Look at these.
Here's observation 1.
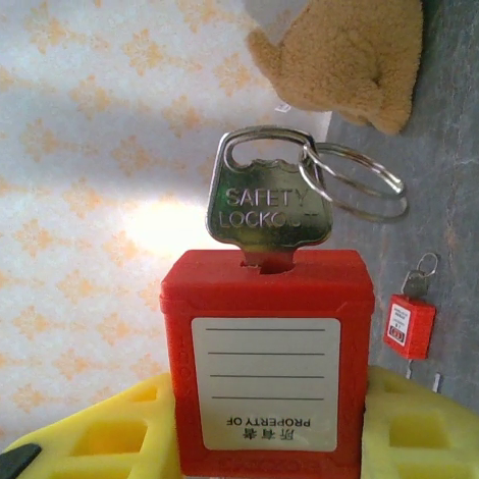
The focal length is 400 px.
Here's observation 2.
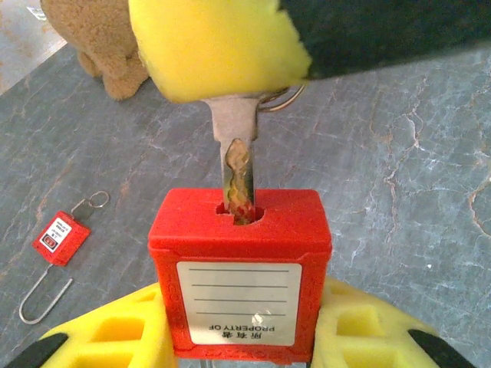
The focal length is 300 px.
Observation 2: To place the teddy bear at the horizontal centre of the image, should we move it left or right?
right
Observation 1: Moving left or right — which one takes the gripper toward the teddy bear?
right
